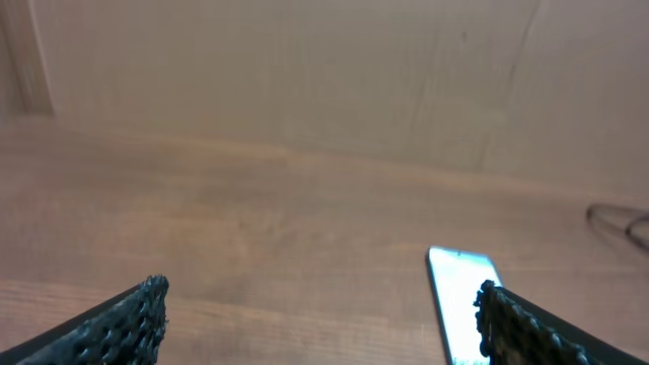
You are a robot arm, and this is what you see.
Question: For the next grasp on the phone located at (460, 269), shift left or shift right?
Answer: I'd say right.

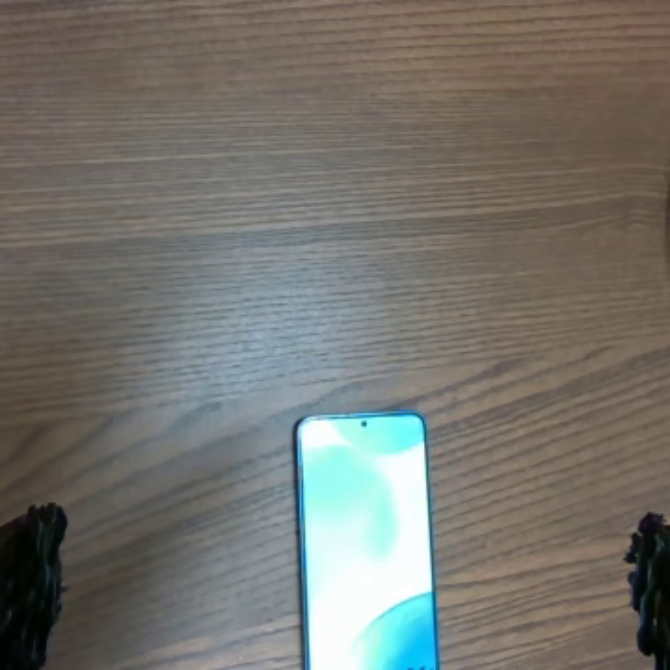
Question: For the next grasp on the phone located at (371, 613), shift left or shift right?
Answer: I'd say right.

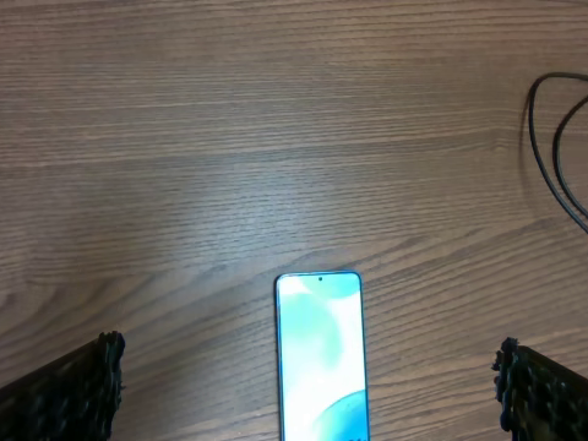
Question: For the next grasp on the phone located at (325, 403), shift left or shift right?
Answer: I'd say right.

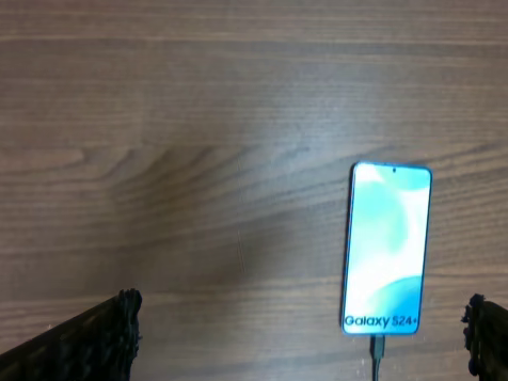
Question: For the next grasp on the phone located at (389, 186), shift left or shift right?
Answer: I'd say right.

